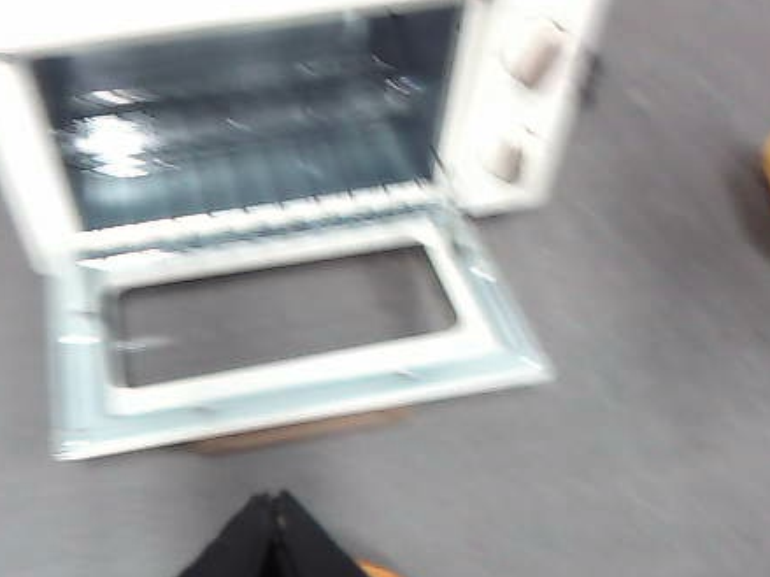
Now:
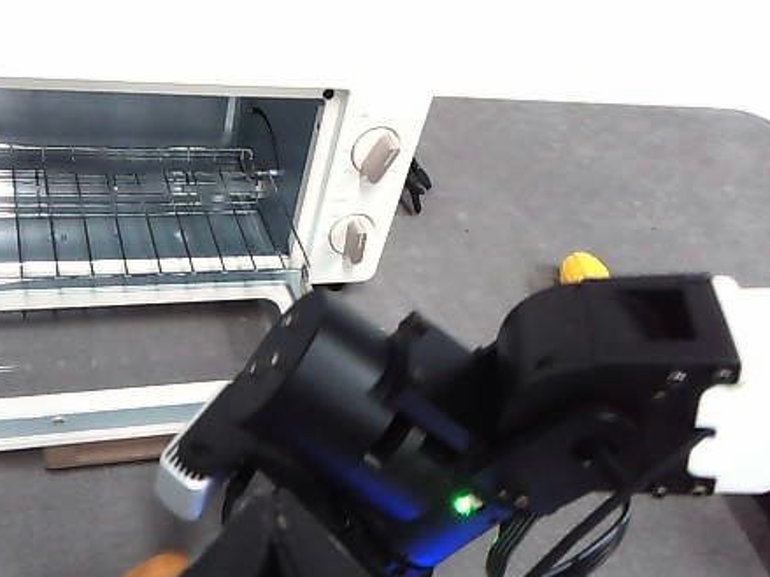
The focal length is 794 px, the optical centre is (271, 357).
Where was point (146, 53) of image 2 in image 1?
out of view
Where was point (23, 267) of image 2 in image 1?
[148, 229]
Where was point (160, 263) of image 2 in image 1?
[287, 207]
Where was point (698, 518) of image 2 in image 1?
out of view
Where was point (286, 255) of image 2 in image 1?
[426, 180]
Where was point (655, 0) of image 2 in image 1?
out of view
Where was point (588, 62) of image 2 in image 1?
out of view
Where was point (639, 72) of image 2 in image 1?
out of view
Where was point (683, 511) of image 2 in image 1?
out of view
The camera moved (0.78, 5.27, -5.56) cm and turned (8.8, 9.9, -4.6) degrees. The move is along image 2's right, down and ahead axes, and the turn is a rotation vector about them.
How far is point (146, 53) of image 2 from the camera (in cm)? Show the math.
Match in image 1: out of view, so can't triangulate
Depth ≈ 50.6 cm
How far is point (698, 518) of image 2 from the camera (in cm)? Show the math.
Match in image 1: out of view, so can't triangulate
Depth ≈ 57.9 cm
